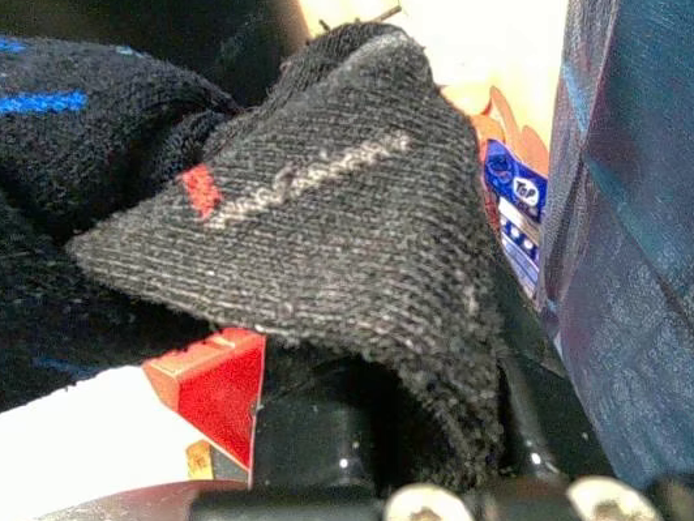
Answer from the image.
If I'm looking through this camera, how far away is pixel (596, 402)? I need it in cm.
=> 32.3 centimetres
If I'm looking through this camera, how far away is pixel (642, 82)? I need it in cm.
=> 18.7 centimetres
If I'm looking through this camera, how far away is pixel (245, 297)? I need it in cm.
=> 5.6 centimetres
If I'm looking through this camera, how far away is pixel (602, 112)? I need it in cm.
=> 22.3 centimetres
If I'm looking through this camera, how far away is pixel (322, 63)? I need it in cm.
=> 6.9 centimetres
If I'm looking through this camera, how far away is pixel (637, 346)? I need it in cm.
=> 25.6 centimetres
